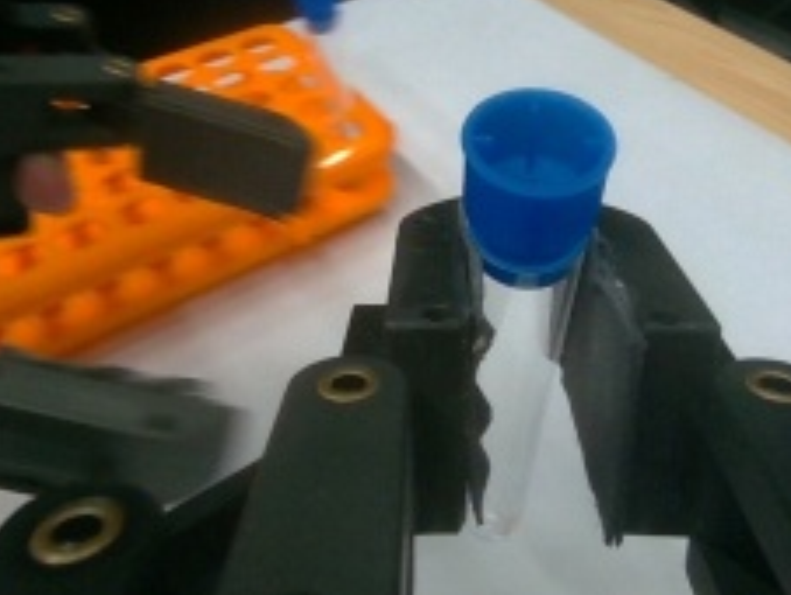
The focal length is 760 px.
Input: At what distance from the camera does the orange rack appear? Roughly is fine. Write numbers in words.
Output: twenty-seven centimetres
Input: How long is the blue cap at pixel (533,134) at its longest point? Roughly is fine. Write numbers in words.
Output: two centimetres
